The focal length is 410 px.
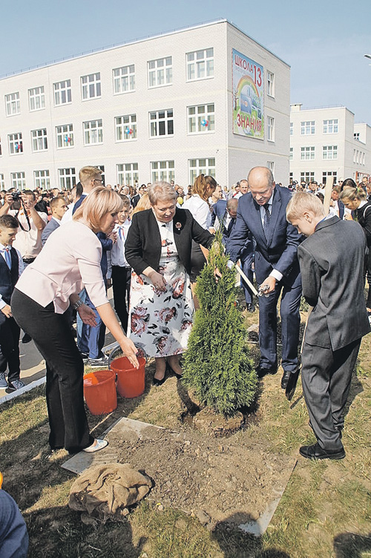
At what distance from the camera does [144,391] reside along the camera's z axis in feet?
14.6

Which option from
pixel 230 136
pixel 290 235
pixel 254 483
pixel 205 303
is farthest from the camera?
pixel 230 136

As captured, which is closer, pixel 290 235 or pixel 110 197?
pixel 110 197

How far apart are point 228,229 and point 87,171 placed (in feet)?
12.4

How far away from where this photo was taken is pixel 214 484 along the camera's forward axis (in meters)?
2.89

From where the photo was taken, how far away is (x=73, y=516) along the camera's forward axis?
2723mm

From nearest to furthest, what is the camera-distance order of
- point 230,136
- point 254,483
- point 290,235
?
point 254,483
point 290,235
point 230,136

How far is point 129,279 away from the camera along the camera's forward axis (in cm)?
606

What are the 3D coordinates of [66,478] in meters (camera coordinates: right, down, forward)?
(-0.89, 1.49, 3.10)

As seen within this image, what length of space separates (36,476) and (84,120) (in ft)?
110

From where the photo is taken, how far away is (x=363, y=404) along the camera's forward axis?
4.02 metres

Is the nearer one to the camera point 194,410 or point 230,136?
point 194,410

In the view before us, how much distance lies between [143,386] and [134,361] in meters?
1.59

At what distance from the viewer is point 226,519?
2.63 meters

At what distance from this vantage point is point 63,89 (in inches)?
1339

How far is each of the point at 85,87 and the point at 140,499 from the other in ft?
115

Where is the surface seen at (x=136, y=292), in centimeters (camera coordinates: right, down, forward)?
(-52, 15, 442)

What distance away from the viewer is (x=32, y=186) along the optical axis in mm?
37062

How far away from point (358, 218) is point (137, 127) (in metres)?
26.4

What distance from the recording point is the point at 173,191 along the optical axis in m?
4.00

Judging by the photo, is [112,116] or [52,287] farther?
[112,116]

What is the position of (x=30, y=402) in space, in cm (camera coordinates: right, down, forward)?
(-161, 128, 431)

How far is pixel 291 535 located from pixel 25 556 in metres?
1.60
